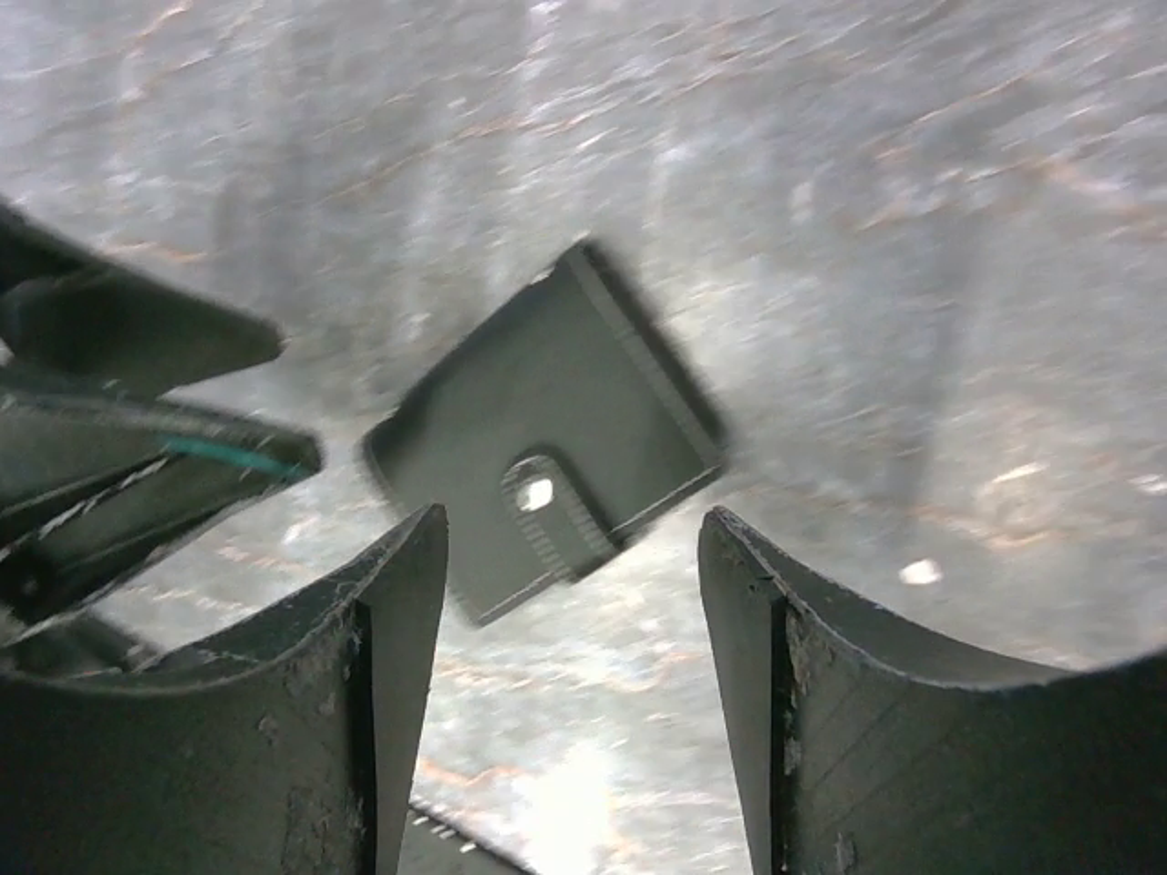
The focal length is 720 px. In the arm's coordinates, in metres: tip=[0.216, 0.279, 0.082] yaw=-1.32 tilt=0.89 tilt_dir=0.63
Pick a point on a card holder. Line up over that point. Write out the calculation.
Card holder: pixel (560, 429)
Going straight down, the gripper lands at: (668, 483)
Offset right in the image ≈ -0.033 m
Offset up in the image ≈ 0.015 m
Image right, in the arm's axes = (cos(yaw), sin(yaw)) = (cos(-1.32), sin(-1.32)) = (0.248, -0.969)
Image up, in the arm's axes = (-sin(yaw), cos(yaw)) = (0.969, 0.248)
Move = offset right · image right + offset up · image up = -0.033 · (0.248, -0.969) + 0.015 · (0.969, 0.248) = (0.006, 0.036) m
Goal = tip + move = (0.216, 0.279) + (0.006, 0.036) = (0.222, 0.315) m
Length of the move = √(0.006² + 0.036²) = 0.036 m
Lined up to begin with (within 0.02 m)? 0.036 ≥ 0.02, so no
